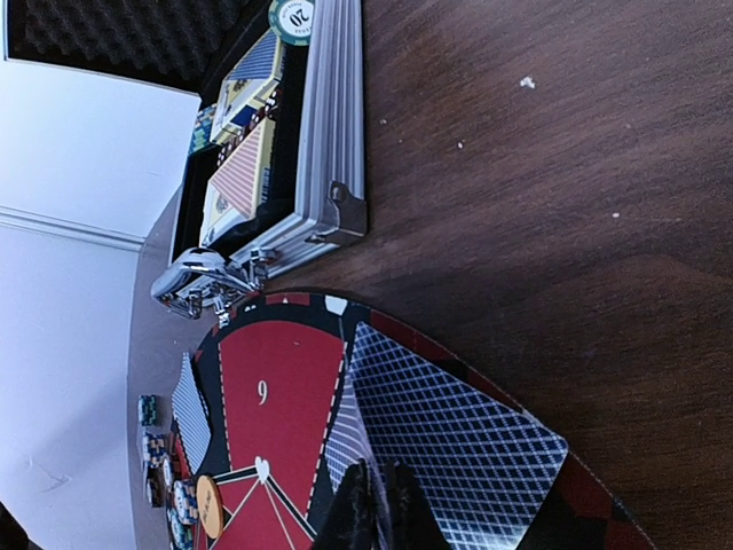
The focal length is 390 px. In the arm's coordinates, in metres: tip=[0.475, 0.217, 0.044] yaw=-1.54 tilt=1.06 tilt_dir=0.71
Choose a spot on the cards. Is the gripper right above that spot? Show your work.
Cards: pixel (458, 441)
Going straight down, the gripper lands at: (378, 479)
Offset right in the picture ≈ 0.009 m
Offset up in the picture ≈ 0.008 m
Picture right, in the arm's axes = (cos(yaw), sin(yaw)) = (cos(-1.54), sin(-1.54)) = (0.031, -1.000)
Picture up, in the arm's axes = (-sin(yaw), cos(yaw)) = (1.000, 0.031)
Move = offset right * picture right + offset up * picture up = 0.009 * (0.031, -1.000) + 0.008 * (1.000, 0.031) = (0.008, -0.009) m
New position = tip + move = (0.475, 0.217) + (0.008, -0.009) = (0.483, 0.208) m
Distance to move = sqrt(0.008^2 + (-0.009)^2) = 0.012 m
Lined up (within 0.02 m)? 0.012 < 0.02, so yes
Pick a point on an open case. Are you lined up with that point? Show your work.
Open case: pixel (326, 138)
Going straight down, the gripper lands at: (378, 479)
Offset right in the picture ≈ -0.026 m
Offset up in the picture ≈ 0.121 m
Picture right, in the arm's axes = (cos(yaw), sin(yaw)) = (cos(-1.54), sin(-1.54)) = (0.031, -1.000)
Picture up, in the arm's axes = (-sin(yaw), cos(yaw)) = (1.000, 0.031)
Move = offset right * picture right + offset up * picture up = -0.026 * (0.031, -1.000) + 0.121 * (1.000, 0.031) = (0.120, 0.030) m
New position = tip + move = (0.475, 0.217) + (0.120, 0.030) = (0.595, 0.247) m
Distance to move = sqrt(0.120^2 + 0.030^2) = 0.124 m
Lined up (within 0.02 m)? 0.124 >= 0.02, so no
